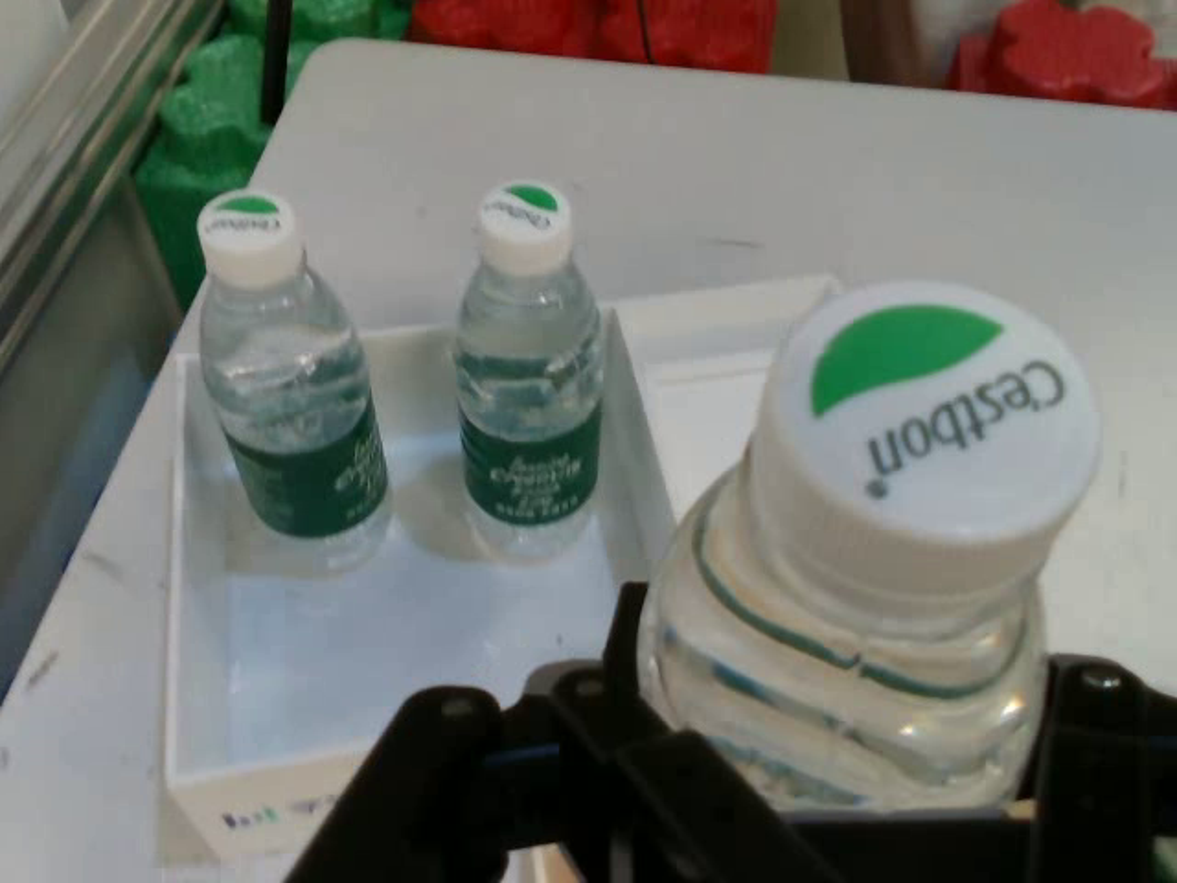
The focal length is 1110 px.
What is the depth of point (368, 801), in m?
0.11
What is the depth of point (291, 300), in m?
0.39
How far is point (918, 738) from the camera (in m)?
0.13
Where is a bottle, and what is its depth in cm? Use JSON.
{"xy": [528, 359], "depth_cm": 40.1}
